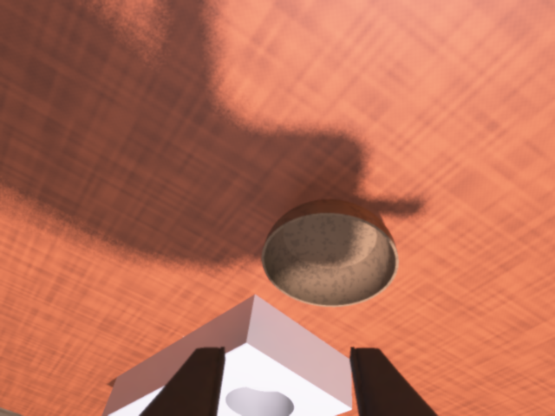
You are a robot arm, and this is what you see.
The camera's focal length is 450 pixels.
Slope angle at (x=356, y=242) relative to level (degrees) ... 0°
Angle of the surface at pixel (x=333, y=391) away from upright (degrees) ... 1°
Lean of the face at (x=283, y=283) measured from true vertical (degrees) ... 7°
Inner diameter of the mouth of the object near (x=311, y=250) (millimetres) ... 52 millimeters
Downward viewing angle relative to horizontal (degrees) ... 49°
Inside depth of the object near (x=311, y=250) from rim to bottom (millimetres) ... 16 millimeters
